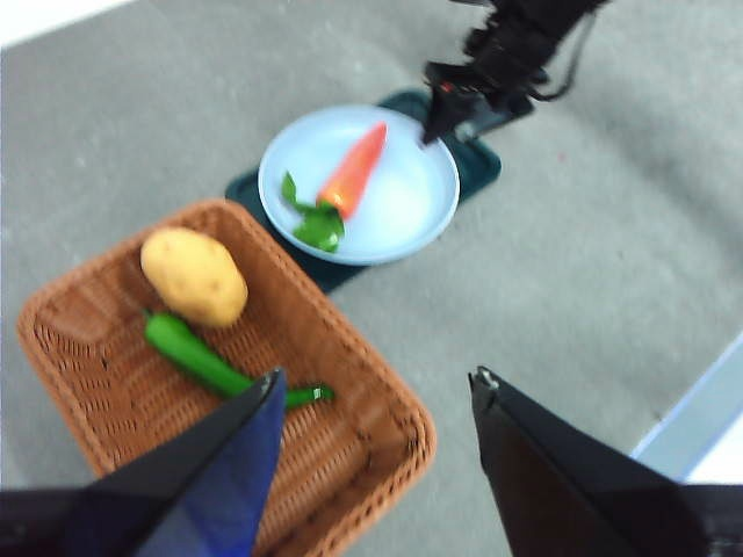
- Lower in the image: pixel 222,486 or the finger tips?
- Pixel 222,486
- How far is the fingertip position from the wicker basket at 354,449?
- Approximately 309 mm
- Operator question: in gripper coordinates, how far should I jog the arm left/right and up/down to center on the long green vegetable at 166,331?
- Left by 172 mm, down by 116 mm
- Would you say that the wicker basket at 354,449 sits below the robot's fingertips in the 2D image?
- Yes
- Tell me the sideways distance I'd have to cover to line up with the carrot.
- Left by 36 mm
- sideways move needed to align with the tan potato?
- Left by 149 mm
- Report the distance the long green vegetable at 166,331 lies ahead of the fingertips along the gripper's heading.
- Approximately 269 mm
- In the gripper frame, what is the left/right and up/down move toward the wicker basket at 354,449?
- Left by 20 mm, down by 203 mm
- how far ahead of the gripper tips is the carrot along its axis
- Approximately 405 mm
